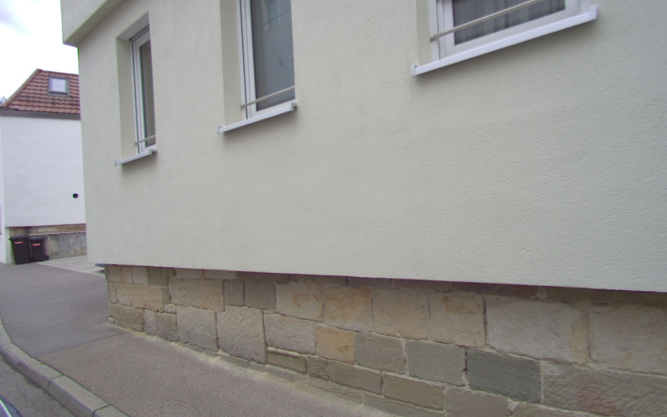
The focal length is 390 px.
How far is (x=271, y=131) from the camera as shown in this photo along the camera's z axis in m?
2.99

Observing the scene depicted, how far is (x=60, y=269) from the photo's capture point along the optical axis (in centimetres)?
1205

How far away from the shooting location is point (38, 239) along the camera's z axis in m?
14.5

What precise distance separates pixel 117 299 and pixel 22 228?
4.45 m

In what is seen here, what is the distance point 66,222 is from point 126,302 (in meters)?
4.03

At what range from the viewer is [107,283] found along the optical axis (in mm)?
8639

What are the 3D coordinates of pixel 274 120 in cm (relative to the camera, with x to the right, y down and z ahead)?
(-45, -64, 297)

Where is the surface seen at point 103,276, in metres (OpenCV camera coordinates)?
(-5.93, 1.69, 9.90)

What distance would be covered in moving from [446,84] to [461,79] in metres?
0.08

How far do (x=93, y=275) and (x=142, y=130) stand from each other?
7180mm

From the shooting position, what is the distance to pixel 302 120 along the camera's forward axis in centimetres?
279

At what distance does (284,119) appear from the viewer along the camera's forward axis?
2913 millimetres

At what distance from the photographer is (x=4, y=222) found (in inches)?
568

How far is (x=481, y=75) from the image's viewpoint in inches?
81.2

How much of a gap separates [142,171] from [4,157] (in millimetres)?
14742

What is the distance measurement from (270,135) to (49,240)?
53.3 feet

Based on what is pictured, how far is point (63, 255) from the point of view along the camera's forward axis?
1528cm

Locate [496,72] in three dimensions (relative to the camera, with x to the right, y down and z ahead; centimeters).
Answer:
(82, -67, 203)
